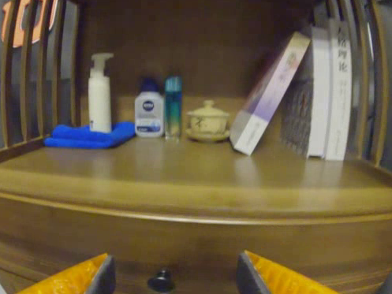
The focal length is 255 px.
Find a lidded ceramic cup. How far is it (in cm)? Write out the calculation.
Position in the image: (208, 121)
Endpoints: (189, 121), (230, 121)
Size in the image = 230 - 189 = 41 px
True size ≈ 7.8 cm
Depth = focal length × true size / size in the image = 255 × 7.8 / 41 = 48.5 cm
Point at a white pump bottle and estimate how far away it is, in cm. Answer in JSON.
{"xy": [99, 94], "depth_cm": 47.6}
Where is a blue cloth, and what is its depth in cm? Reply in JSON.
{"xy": [87, 136], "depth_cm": 42.4}
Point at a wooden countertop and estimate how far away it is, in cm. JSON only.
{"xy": [189, 176], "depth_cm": 28.6}
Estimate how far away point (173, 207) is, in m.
0.21
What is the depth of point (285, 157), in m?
0.37
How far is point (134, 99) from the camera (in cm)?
54.8
